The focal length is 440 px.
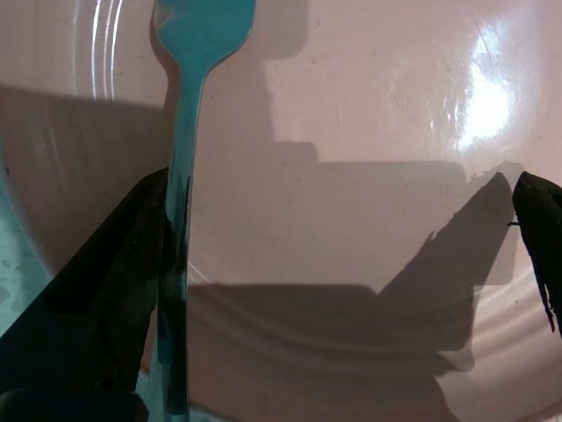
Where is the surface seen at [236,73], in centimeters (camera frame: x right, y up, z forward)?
(-1.2, 3.6, 11.5)

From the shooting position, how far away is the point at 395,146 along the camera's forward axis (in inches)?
4.86

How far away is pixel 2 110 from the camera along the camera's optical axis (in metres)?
0.099

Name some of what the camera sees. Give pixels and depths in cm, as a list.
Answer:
- fork (191, 96): 11.1 cm
- plate (377, 131): 12.2 cm

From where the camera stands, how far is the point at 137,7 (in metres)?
0.109

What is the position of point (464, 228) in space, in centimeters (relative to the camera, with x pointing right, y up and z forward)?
(5.6, -0.5, 13.0)

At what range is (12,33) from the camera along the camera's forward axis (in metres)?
0.100

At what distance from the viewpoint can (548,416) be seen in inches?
4.48

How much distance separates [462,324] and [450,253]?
0.024m

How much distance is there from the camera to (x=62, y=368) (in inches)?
2.54

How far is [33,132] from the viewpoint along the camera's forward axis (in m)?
0.103

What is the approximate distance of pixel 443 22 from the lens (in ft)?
0.396

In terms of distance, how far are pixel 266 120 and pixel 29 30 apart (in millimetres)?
58

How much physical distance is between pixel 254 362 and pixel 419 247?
0.058 meters

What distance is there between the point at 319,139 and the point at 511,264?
7.4cm
